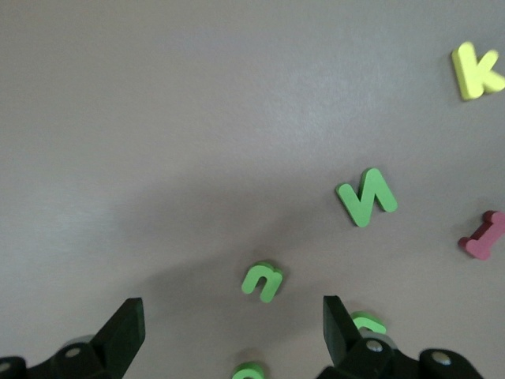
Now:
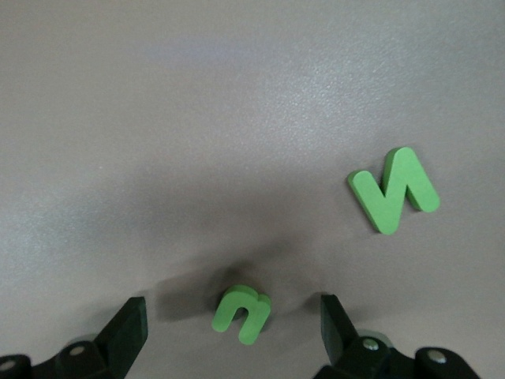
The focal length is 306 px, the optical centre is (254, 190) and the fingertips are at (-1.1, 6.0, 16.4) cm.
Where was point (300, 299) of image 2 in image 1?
[303, 272]
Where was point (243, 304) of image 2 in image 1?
[263, 274]
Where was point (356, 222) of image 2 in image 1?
[341, 218]
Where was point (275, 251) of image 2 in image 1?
[286, 238]
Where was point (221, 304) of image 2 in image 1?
[248, 274]
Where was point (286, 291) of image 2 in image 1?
[293, 266]
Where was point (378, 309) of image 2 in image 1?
[356, 280]
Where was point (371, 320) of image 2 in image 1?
[352, 287]
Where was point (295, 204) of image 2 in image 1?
[300, 206]
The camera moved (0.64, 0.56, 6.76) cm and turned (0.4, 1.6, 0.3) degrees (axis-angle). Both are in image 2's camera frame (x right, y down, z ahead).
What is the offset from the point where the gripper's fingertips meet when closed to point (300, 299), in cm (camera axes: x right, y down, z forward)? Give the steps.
Same point in image 1: (303, 272)
Lens distortion: small
With the camera's turn undone = (303, 272) rotated by (-0.4, -1.6, -0.3) degrees = (295, 274)
Disparity in y = 274 - 299 = -25 px
Pixels from centre = 274 - 190 = 84 px
Depth = (focal length * move down - pixels from centre * move ahead) / disparity = (306 * 0.56 - 84 * 6.76) / (-25) = (171.36 - 567.84) / (-25) = -396.48 / (-25) = 15.9 cm
Right of the camera = (x - centre x) * depth / focal length = (300 - 254) * 15.9 / 306 = 2.4 cm
Down from the camera = (y - centre y) * depth / focal length = (299 - 190) * 15.9 / 306 = 5.7 cm
Offset = (right, down, depth) - fingertips = (2.4, 5.7, 15.9) - (-1.1, 6.0, 16.4) = (3.5, -0.3, -0.5) cm
Is that point where the fingertips would close? maybe
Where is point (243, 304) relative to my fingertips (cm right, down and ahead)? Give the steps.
Same point in image 1: (263, 274)
Lens distortion: small
With the camera's turn undone = (263, 274) rotated by (-0.4, -1.6, -0.3) degrees = (255, 276)
Disparity in y = 276 - 304 = -28 px
Pixels from centre = 276 - 190 = 86 px
Depth = (focal length * move down - pixels from centre * move ahead) / disparity = (306 * 0.56 - 86 * 6.76) / (-28) = (171.36 - 581.36) / (-28) = -410 / (-28) = 14.6 cm
Right of the camera = (x - centre x) * depth / focal length = (243 - 254) * 14.6 / 306 = -0.5 cm
Down from the camera = (y - centre y) * depth / focal length = (304 - 190) * 14.6 / 306 = 5.4 cm
Offset = (right, down, depth) - fingertips = (-0.5, 5.4, 14.6) - (-1.1, 6.0, 16.4) = (0.6, -0.6, -1.8) cm
Is that point where the fingertips would close? yes
